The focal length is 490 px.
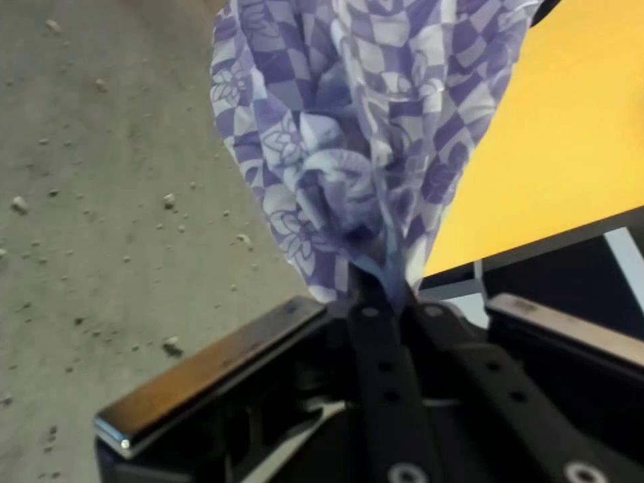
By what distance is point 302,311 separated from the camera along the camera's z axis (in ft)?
0.41

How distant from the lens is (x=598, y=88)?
0.81 metres

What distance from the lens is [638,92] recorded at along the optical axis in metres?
0.82

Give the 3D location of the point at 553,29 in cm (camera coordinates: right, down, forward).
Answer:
(32.7, -30.2, 72.2)

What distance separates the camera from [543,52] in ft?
2.48

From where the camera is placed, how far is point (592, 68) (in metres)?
0.79

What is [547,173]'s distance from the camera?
973 millimetres

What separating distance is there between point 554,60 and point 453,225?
0.41 m

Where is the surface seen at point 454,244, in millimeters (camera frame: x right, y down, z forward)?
(305, 7, 1160)

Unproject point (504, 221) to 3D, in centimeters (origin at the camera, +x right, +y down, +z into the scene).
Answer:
(39.4, -4.4, 109.6)

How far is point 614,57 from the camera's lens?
769mm

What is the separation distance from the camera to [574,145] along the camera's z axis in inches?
36.00

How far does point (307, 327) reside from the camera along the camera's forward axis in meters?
0.12
